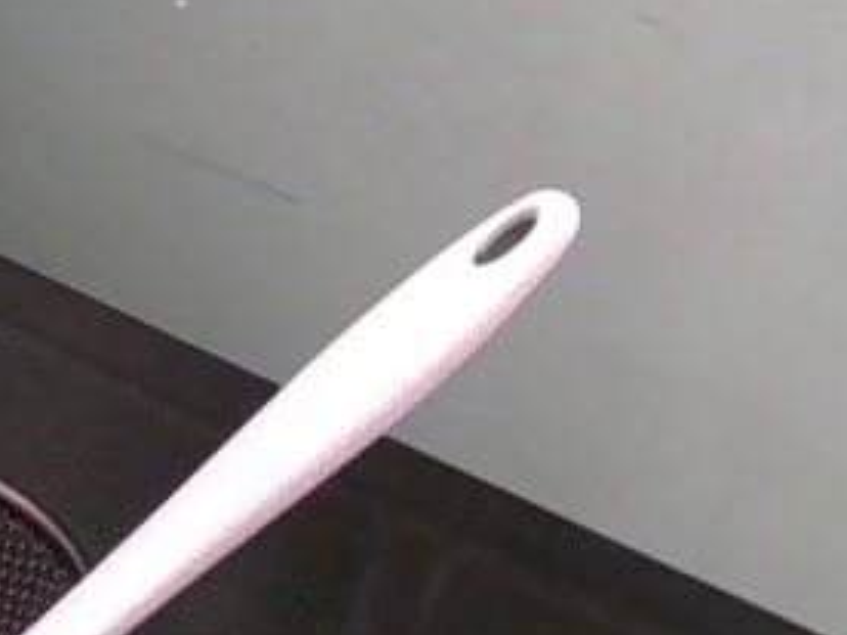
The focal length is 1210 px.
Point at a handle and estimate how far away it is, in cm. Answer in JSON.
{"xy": [415, 335], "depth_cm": 16.3}
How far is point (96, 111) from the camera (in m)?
0.788
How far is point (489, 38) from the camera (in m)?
0.695
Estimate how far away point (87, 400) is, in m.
0.402
